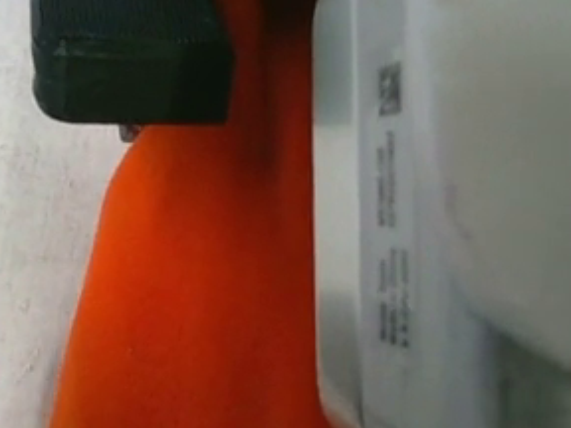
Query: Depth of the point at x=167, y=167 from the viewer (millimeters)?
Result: Around 145 millimeters
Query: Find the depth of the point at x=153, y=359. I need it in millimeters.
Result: Around 136 millimeters
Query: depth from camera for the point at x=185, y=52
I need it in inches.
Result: Around 3.4 inches
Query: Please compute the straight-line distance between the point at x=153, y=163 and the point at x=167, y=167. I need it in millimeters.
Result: Around 3 millimeters
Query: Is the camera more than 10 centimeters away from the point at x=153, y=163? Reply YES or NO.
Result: YES
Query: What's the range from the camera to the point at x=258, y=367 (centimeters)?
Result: Around 13.5 centimeters
